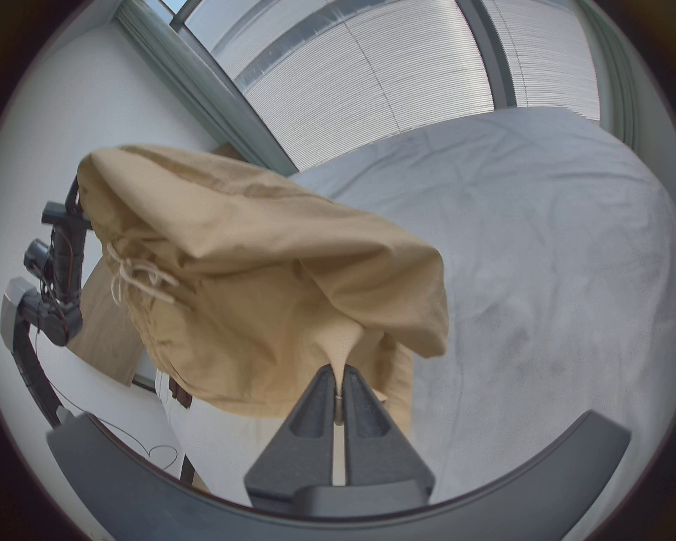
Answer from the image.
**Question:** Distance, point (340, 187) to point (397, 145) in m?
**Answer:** about 0.322 m

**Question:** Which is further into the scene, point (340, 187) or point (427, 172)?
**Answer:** point (340, 187)

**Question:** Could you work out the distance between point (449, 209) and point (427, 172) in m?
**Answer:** about 0.182 m

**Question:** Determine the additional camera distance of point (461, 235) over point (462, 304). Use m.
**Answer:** about 0.059 m

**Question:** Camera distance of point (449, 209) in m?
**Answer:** about 0.311 m

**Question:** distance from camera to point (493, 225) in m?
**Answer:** about 0.241 m

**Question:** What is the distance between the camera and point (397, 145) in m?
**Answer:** about 0.643 m

